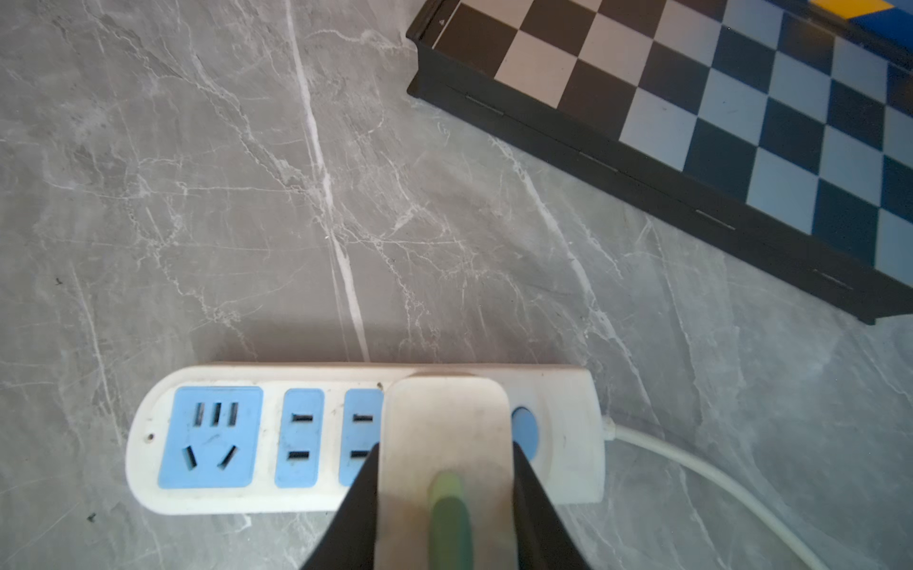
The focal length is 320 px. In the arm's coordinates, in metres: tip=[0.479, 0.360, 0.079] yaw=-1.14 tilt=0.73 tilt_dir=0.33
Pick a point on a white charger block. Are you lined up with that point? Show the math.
White charger block: pixel (445, 414)
Spot straight below the gripper: (448, 461)
Gap right in the picture ≈ -0.003 m
Gap up in the picture ≈ 0.015 m
Picture right, in the arm's axes = (cos(yaw), sin(yaw)) = (cos(-1.14), sin(-1.14)) = (0.418, -0.909)
Picture up, in the arm's axes = (-sin(yaw), cos(yaw)) = (0.909, 0.418)
Move = gap right × picture right + gap up × picture up = -0.003 × (0.418, -0.909) + 0.015 × (0.909, 0.418) = (0.012, 0.009) m
Target = tip + move = (0.479, 0.360) + (0.012, 0.009) = (0.491, 0.369) m
Length of the move = √(0.012² + 0.009²) = 0.015 m
Lined up (within 0.02 m)? 0.015 < 0.02, so yes
